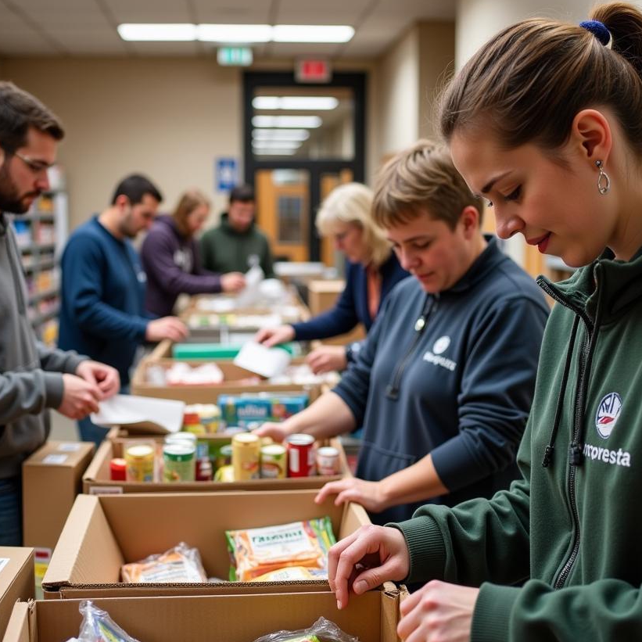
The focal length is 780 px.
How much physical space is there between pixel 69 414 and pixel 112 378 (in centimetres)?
29

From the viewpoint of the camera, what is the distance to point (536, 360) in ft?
5.80

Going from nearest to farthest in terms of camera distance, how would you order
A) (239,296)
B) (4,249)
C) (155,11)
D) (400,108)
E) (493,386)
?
(493,386) → (4,249) → (239,296) → (155,11) → (400,108)

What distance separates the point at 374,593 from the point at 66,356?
1.61m

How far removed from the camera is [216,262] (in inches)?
258

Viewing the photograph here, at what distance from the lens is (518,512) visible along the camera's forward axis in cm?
123

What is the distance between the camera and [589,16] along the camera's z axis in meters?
1.14

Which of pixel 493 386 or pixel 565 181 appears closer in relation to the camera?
pixel 565 181

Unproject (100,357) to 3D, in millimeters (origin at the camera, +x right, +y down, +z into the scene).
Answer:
(-1084, 181, 3818)

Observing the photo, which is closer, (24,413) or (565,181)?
(565,181)

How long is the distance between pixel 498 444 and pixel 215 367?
5.98ft

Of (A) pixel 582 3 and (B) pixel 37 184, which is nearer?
(B) pixel 37 184

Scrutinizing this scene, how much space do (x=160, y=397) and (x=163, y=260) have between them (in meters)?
2.76

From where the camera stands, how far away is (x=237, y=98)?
33.0ft

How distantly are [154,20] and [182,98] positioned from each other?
2.21m

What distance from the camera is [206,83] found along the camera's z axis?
9.98 meters

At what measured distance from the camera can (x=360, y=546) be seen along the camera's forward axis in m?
1.19

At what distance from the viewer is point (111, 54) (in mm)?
9615

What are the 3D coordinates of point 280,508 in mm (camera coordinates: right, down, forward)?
(-92, 427, 1766)

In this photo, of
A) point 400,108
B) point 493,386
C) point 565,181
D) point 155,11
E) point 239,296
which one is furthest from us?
point 400,108

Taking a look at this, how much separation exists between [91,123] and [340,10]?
4.02m

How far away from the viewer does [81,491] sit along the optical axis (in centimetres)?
209

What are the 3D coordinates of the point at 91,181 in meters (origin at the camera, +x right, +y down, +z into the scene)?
(-2.96, -1.80, 10.05)
